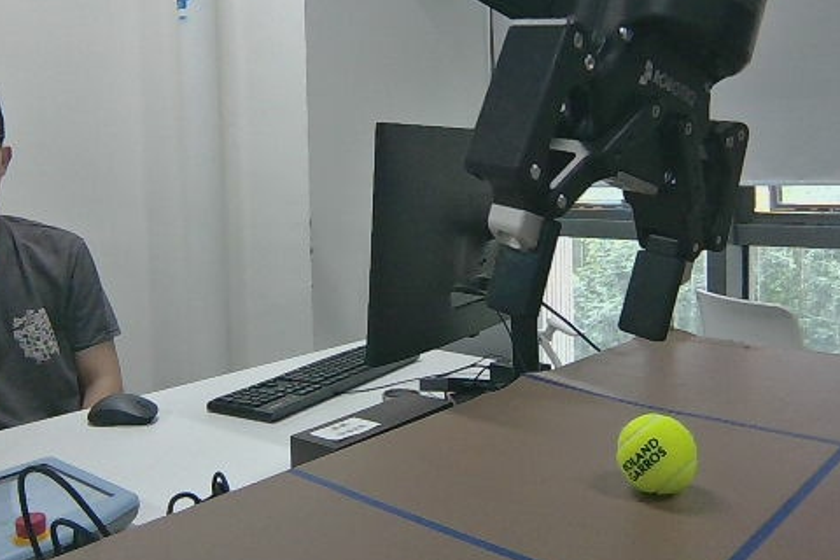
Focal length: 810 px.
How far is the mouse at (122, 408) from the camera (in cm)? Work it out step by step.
Real span: about 9.9 cm
Edge pixels: (89, 410), (156, 407)
Span in the image = sqrt((156 - 89)^2 + (410 - 407)^2) = 67 px
Distance = focal length * real span / span in the image = 810 * 9.9 / 67 = 119.7 cm
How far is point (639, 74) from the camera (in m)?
0.32
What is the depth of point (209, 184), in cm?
255.4
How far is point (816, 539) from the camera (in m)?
0.62
